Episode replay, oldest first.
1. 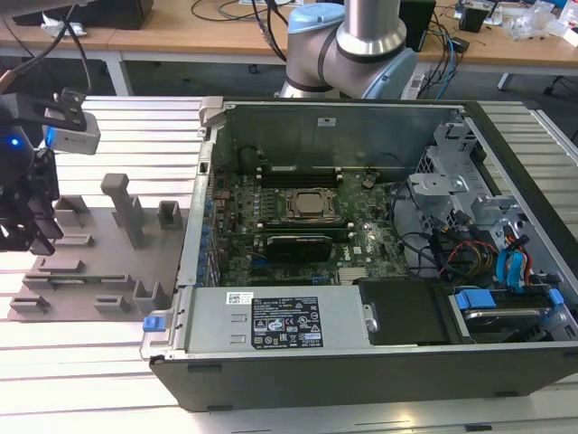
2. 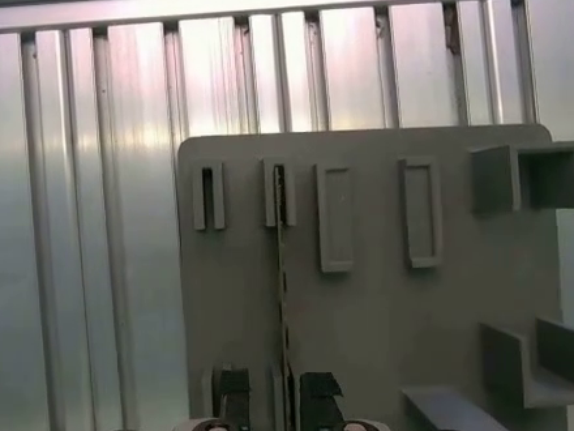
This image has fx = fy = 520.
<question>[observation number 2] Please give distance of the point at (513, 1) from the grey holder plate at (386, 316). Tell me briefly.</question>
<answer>About 195 millimeters.</answer>
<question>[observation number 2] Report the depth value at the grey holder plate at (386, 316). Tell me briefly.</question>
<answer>Depth: 288 millimeters.</answer>
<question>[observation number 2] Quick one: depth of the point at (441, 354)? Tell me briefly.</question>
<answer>Maybe 292 millimeters.</answer>
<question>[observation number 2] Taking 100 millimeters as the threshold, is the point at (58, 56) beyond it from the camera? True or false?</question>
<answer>True</answer>
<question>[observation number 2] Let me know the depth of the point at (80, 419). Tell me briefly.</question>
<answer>Estimated at 278 millimeters.</answer>
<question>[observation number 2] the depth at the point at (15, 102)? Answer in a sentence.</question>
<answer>That's 271 millimeters.</answer>
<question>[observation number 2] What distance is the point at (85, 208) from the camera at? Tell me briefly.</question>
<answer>277 millimeters from the camera.</answer>
